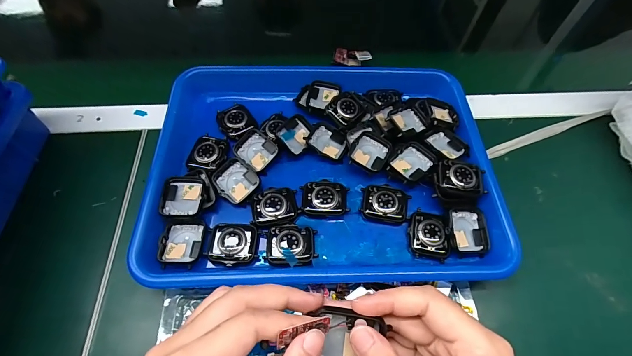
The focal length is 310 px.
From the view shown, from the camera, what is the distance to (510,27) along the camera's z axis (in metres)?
1.641

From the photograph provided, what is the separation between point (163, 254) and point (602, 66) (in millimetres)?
1055

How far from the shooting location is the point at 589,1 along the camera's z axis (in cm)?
73.7

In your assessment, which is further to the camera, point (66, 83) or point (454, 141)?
point (66, 83)

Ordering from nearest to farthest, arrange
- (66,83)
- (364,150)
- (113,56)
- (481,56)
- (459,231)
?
1. (459,231)
2. (364,150)
3. (66,83)
4. (113,56)
5. (481,56)

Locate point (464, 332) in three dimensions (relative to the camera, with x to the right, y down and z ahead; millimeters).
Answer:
(77, 79, 159)

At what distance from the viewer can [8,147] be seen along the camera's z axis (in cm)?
29.6

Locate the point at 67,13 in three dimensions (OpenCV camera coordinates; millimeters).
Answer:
(-960, -635, 1193)

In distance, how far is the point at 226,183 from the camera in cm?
31.2

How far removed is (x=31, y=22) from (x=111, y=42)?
289mm

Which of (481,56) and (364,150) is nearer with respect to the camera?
(364,150)

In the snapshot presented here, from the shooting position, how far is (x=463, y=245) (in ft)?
0.933

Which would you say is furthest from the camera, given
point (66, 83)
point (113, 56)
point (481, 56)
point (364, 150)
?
point (481, 56)

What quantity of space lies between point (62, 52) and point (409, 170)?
4.695ft

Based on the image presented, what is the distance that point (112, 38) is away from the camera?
1.342 metres

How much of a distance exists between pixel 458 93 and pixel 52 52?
4.602 ft

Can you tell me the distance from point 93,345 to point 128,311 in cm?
3.6

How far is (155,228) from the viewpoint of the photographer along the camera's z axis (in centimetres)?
27.1

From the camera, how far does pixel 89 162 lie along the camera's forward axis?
38.4 cm

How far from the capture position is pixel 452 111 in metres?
0.354

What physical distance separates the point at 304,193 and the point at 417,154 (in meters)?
0.124

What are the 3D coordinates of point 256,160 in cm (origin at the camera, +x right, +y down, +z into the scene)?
(-6.2, -1.8, 32.4)
